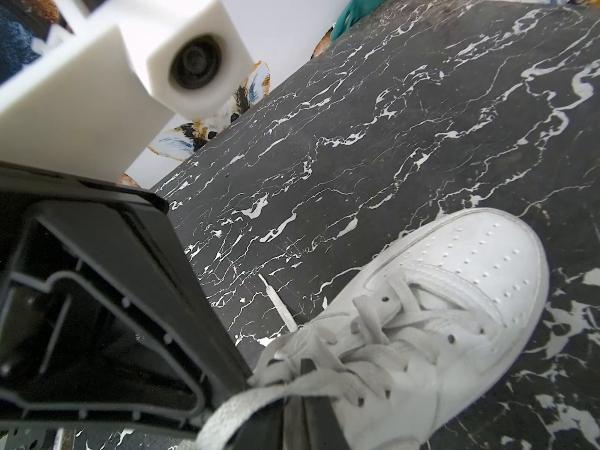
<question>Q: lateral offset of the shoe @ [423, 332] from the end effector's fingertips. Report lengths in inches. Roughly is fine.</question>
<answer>2 in to the right</answer>
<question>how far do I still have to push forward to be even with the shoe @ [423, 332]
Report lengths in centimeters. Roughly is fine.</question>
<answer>About 2 cm</answer>
